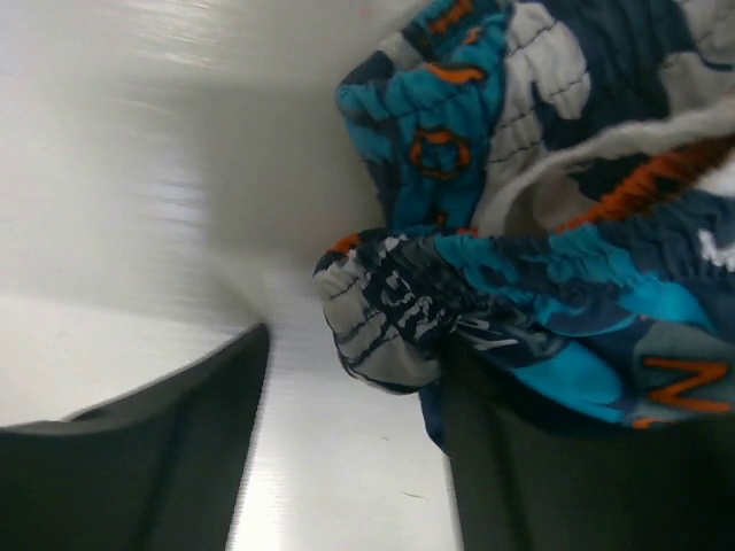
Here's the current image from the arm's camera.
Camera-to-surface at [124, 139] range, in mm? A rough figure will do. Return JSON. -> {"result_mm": 110}
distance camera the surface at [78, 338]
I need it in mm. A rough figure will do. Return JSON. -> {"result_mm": 146}
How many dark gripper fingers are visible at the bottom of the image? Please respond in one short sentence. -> Two dark gripper fingers are visible.
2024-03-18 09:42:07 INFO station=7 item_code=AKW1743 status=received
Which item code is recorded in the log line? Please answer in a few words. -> AKW1743
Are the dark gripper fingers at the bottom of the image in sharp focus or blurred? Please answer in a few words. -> They are blurred.
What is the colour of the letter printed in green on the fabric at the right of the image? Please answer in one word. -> Orange
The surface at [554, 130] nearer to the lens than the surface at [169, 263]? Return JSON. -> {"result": true}
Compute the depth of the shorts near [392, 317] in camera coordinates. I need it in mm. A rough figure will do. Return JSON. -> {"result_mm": 111}
